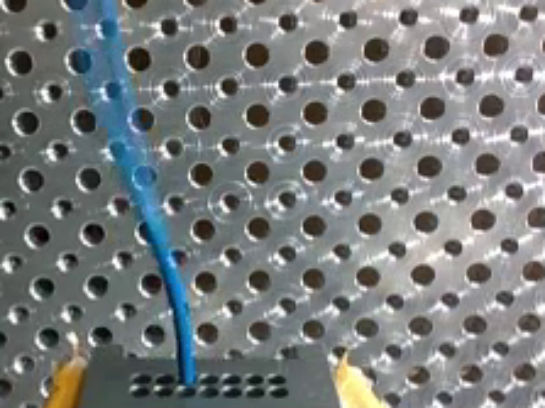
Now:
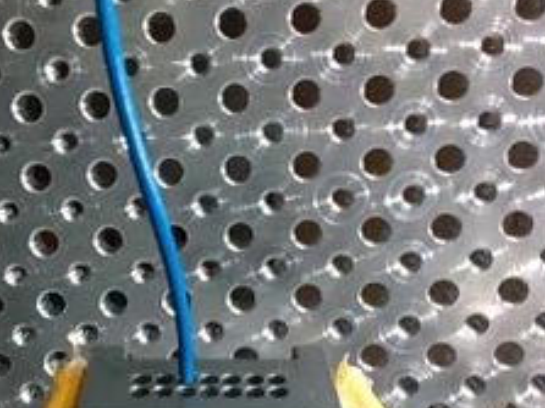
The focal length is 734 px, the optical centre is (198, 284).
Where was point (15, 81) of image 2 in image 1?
out of view
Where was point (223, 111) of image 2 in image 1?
[131, 130]
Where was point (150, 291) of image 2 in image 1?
[72, 279]
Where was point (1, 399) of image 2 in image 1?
out of view
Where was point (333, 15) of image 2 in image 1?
[218, 56]
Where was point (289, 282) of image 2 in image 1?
[187, 270]
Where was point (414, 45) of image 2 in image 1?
[283, 80]
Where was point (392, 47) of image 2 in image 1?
[265, 82]
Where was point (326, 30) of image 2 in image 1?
[212, 67]
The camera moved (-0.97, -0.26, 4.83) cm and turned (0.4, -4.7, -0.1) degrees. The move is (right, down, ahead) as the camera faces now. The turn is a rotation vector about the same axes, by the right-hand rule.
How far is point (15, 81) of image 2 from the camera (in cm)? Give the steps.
In image 1: out of view, so can't triangulate
Depth: about 21.3 cm
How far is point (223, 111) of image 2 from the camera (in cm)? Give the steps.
In image 1: (131, 130)
Lens distortion: small
Without the rotation = (131, 130) rotated by (-0.4, 4.7, 0.1) degrees = (192, 136)
Parallax in x = 192 - 223 = -31 px
Pixels from centre = 192 - 198 = -6 px
Depth = (focal length * move right - pixels from centre * move ahead) / parallax = (734 * (-0.97) - (-6) * 4.83) / (-31) = (-711.98 - (-28.98)) / (-31) = -683 / (-31) = 22.0 cm
